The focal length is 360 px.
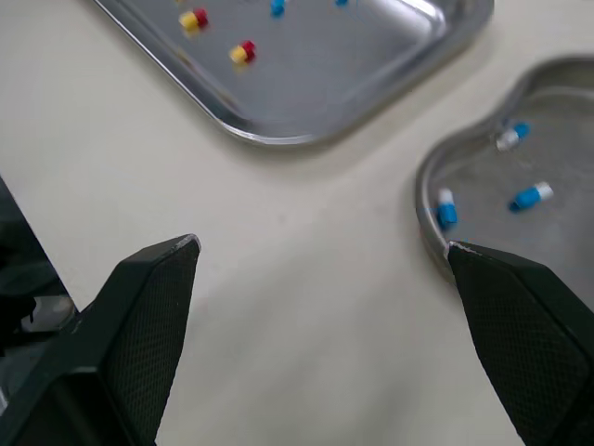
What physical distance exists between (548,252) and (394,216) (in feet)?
0.26

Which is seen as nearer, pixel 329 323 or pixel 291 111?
pixel 329 323

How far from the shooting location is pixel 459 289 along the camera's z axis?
9.9cm

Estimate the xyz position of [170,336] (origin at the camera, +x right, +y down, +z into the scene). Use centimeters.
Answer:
(-2.8, 2.4, 7.9)

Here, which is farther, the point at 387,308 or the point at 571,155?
the point at 571,155

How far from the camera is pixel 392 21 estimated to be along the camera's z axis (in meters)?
0.26

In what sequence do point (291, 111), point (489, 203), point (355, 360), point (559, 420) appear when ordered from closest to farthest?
point (559, 420)
point (355, 360)
point (489, 203)
point (291, 111)

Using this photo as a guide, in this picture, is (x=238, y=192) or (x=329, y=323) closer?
(x=329, y=323)

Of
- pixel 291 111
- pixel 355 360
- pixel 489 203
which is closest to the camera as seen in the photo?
pixel 355 360

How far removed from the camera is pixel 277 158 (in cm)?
20.8

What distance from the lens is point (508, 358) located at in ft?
0.25

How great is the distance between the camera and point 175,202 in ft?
0.65

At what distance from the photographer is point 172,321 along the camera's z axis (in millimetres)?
79

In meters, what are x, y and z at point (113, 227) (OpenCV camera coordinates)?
(-0.098, 0.002, 0.191)

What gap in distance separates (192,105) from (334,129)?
98mm

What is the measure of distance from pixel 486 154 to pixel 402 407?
141 mm

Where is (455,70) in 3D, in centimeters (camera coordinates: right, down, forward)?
(10.3, -10.1, 23.7)

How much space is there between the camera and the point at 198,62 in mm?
238

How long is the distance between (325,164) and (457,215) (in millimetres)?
75

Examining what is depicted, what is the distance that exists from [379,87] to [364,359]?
152 millimetres

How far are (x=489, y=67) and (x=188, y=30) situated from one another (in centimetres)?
21.0

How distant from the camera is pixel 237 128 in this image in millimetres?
187

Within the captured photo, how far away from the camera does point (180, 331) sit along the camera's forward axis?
0.279 feet
